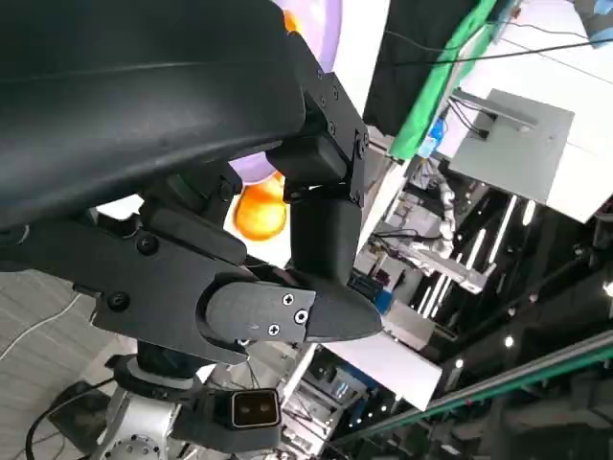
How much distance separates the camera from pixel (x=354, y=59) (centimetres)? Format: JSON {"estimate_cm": 60}
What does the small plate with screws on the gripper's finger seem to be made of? metal
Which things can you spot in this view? black gripper, orange item, purple dish, cables, ceiling lights
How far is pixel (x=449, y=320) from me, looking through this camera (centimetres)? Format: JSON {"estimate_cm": 435}
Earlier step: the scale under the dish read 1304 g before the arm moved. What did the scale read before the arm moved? 1304 g
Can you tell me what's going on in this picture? A black robotic gripper is seen up close near a rounded orange item and a light purple dish on a white surface, with a cluttered workshop-like space tilted in the background.
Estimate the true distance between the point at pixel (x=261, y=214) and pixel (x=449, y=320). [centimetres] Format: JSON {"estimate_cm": 436}
